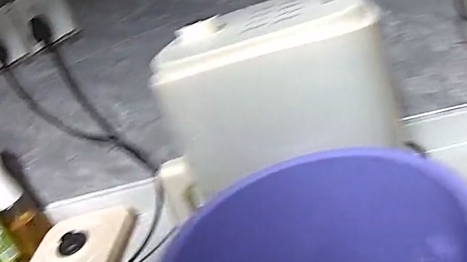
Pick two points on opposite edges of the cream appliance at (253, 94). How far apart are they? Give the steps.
Actual size ≈ 18.5 cm
Endpoints: (165, 118), (387, 58)
Size in the image = √((387 - 165)² + (118 - 58)²) = 230 px
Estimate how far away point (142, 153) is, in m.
0.610
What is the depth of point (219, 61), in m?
0.290
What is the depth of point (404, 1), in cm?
45.7
